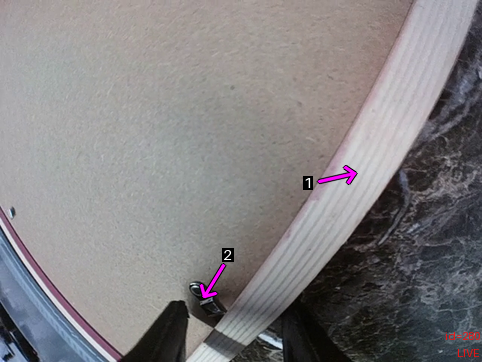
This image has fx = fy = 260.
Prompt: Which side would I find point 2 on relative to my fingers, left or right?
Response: left

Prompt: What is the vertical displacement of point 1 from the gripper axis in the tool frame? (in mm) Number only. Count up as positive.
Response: +64

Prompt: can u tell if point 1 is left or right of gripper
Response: right

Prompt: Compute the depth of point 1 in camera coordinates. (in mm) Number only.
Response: 57

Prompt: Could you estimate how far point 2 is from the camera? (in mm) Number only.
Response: 102

